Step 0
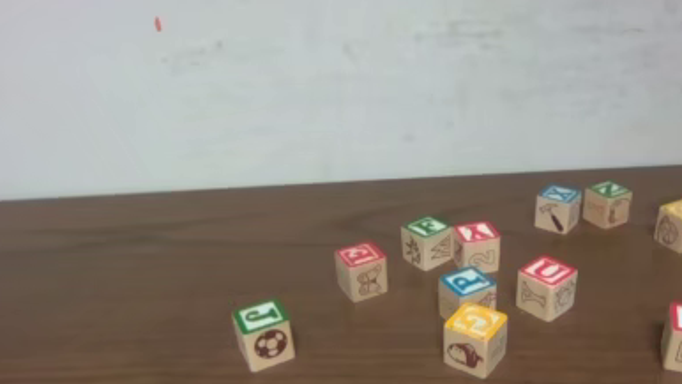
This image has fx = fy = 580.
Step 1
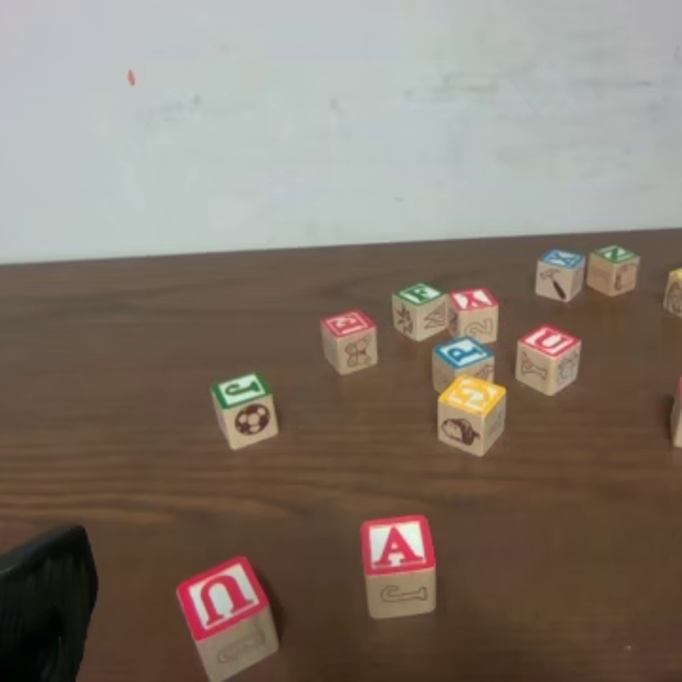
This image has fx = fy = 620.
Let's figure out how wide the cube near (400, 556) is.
Something like 3.0 centimetres.

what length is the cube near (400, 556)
4.3 centimetres end to end.

